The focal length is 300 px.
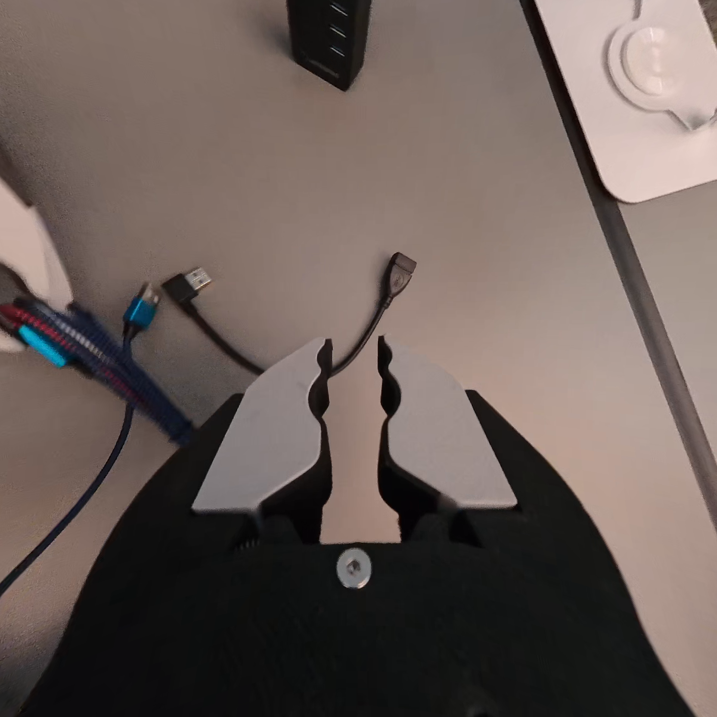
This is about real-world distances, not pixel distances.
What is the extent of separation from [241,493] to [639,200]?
0.370m

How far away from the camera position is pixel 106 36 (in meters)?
0.217

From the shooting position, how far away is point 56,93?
209 mm

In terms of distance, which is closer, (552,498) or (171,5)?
(552,498)

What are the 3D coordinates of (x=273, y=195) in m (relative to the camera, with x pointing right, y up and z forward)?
(-0.063, 0.121, 0.224)

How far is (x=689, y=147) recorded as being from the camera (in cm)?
27.0

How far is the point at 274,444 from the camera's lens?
7.7cm

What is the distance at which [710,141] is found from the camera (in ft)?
0.896

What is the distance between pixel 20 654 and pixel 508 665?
0.977ft

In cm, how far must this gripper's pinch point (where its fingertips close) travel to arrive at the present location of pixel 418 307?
10.3

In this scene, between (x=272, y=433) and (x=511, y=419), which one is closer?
(x=272, y=433)

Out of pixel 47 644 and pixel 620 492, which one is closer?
pixel 47 644

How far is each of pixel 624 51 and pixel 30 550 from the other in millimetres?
585

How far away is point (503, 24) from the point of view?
0.260 metres

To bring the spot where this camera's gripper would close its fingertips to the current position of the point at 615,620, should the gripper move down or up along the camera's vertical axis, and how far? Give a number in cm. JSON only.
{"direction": "down", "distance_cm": 4.8}

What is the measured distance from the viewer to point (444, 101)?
9.74 inches

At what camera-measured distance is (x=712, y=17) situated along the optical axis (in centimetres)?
126.6

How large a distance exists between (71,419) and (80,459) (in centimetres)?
2.6

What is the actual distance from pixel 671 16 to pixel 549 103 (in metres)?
0.153

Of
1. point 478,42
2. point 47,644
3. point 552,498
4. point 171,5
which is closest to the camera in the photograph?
point 552,498

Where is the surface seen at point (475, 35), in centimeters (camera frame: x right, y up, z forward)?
(10.0, 27.5, 25.6)

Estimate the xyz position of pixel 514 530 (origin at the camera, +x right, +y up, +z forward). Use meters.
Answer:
(0.031, -0.034, 0.059)

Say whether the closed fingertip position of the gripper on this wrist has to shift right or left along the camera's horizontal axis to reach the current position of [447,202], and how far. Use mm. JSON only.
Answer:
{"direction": "right", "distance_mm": 73}

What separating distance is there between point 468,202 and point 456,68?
0.116m

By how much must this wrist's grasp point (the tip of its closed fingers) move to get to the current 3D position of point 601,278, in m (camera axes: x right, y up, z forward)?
(0.206, 0.060, 0.108)

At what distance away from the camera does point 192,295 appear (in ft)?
0.672

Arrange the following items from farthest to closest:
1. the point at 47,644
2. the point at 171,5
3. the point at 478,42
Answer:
the point at 478,42 → the point at 171,5 → the point at 47,644
